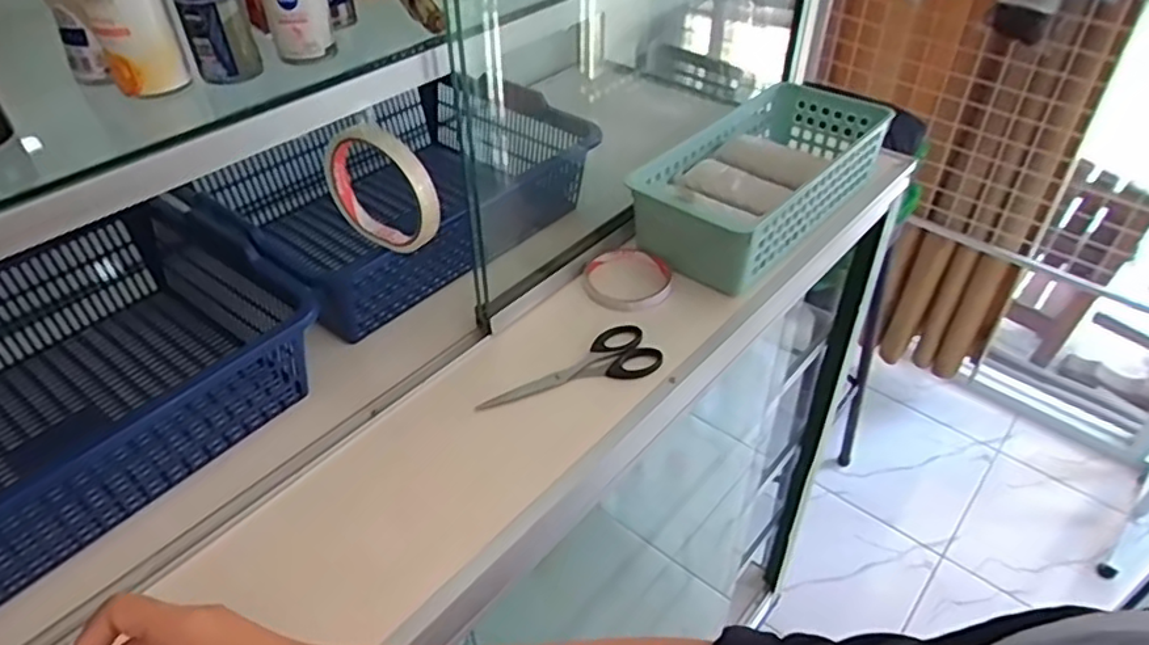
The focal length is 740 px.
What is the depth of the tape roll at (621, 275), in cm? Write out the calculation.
Opposite edges: (582, 279), (671, 279)
Physical size ≈ 8.3 cm
Apparent size = 671 - 582 = 89 px
Distance from the camera = focal length × physical size / apparent size = 740 × 8.3 / 89 = 69.0 cm
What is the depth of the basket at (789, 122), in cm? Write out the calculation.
Opposite edges: (674, 270), (861, 100)
Physical size ≈ 26.3 cm
Apparent size = √((861 - 674)² + (270 - 100)²) = 253 px
Distance from the camera = focal length × physical size / apparent size = 740 × 26.3 / 253 = 76.9 cm
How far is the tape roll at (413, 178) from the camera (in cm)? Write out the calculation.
Opposite edges: (341, 130), (423, 246)
Physical size ≈ 9.5 cm
Apparent size = √((423 - 341)² + (246 - 130)²) = 142 px
Distance from the camera = focal length × physical size / apparent size = 740 × 9.5 / 142 = 49.5 cm
